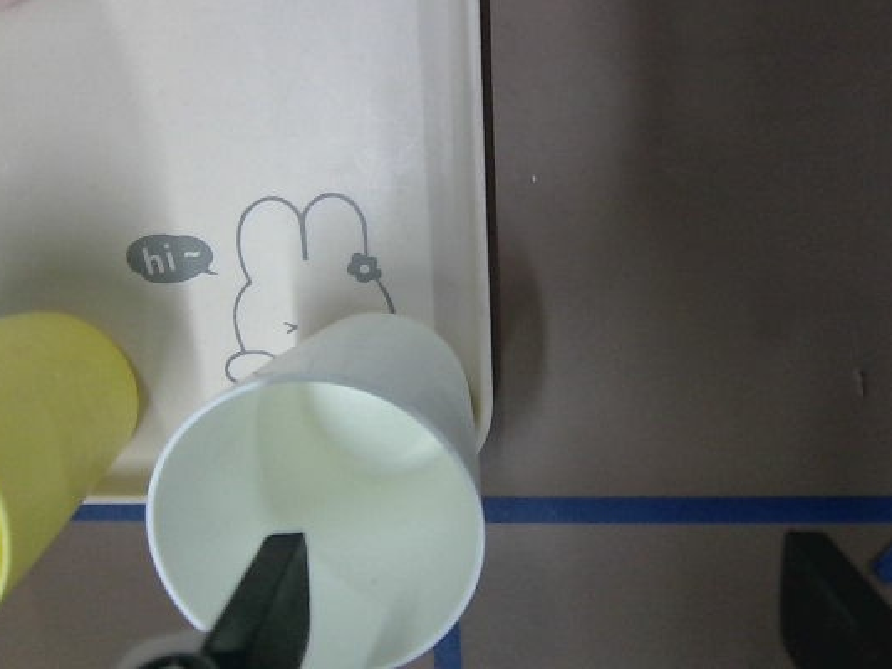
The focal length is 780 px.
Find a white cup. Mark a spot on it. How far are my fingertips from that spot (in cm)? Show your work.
Where the fingertips would meet: at (552, 548), depth ≈ 16.0 cm
White cup: at (344, 443), depth ≈ 26.2 cm
Ahead = object depth − fingertip depth = 26.2 − 16.0 = 10.2 cm
Right of the fingertips ≈ -6.2 cm
Down from the fingertips ≈ 0.1 cm
Distance = √(ahead² + right² + down²) = √(10.2² + (-6.2)² + 0.1²) = 11.9 cm
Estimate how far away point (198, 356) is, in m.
0.26
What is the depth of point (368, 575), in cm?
20.7
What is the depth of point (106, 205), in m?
0.25
